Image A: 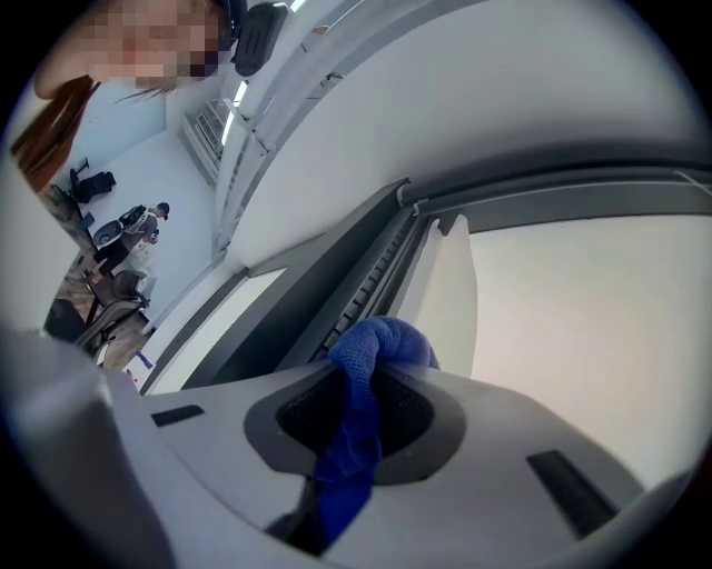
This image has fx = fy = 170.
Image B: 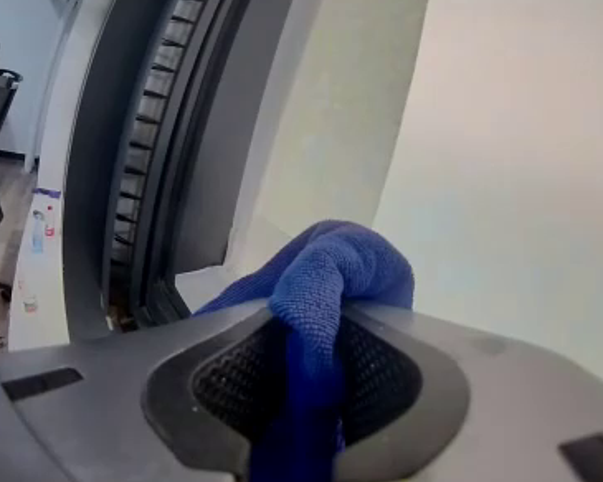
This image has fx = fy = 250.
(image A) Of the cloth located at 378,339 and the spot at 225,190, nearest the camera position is the cloth located at 378,339.
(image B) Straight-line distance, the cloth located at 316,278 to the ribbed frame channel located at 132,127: 5 inches.
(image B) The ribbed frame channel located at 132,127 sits 4 inches from the camera.
